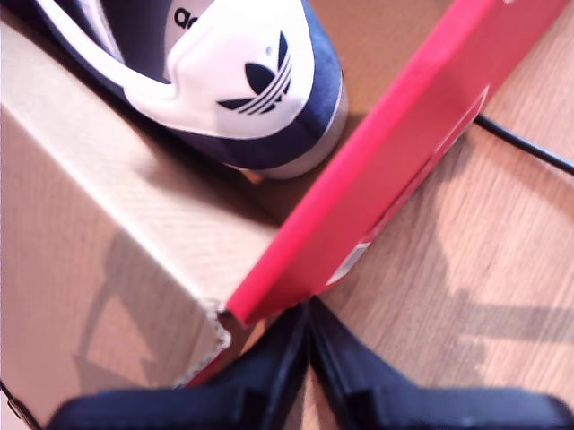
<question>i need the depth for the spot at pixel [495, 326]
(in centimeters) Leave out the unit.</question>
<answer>17.1</answer>
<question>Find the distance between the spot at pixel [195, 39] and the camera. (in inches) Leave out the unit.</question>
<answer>3.8</answer>
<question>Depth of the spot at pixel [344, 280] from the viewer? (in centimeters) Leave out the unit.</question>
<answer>19.2</answer>
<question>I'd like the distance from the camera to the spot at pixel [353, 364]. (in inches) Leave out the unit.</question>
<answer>3.4</answer>
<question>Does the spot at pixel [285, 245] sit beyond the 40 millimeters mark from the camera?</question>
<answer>yep</answer>
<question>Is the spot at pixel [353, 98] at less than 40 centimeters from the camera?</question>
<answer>yep</answer>
